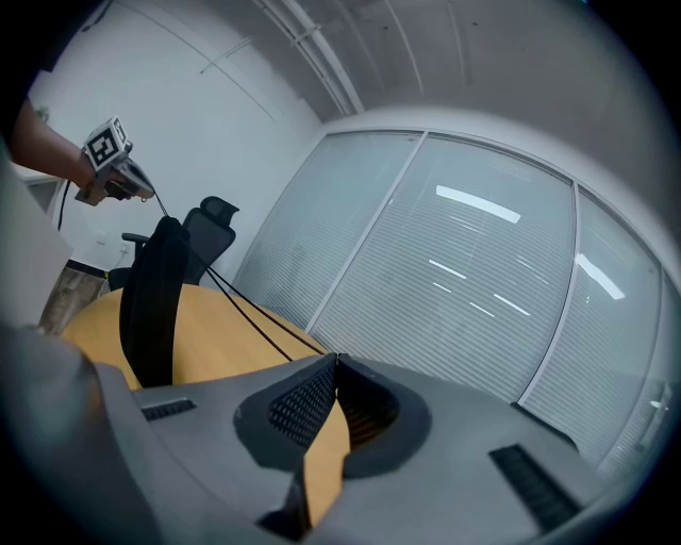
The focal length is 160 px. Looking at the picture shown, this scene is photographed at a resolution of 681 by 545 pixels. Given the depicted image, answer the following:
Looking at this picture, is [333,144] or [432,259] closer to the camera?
[432,259]

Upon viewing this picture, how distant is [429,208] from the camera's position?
2.492 ft

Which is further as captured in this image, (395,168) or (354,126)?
(354,126)

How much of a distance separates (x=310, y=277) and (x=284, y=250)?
1.198ft

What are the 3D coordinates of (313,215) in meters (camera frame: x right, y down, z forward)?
(-0.207, -0.444, 1.148)

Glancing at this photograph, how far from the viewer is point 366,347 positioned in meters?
0.736

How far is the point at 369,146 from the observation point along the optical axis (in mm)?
1089

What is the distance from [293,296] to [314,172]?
1.101m

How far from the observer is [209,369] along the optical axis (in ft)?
1.037

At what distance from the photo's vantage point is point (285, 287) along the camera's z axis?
108.9 centimetres

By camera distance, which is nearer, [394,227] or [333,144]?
[394,227]

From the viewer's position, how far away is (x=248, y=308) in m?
0.754

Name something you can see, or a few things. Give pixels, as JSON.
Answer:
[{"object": "bag", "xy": [154, 294]}]

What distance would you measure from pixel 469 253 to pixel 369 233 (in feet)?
1.716

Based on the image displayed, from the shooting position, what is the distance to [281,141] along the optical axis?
1238 mm

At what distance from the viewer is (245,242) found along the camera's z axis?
1.435m

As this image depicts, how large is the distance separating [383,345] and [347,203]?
2.906 ft

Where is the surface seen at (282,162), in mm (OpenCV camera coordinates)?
(-573, -1105, 1335)
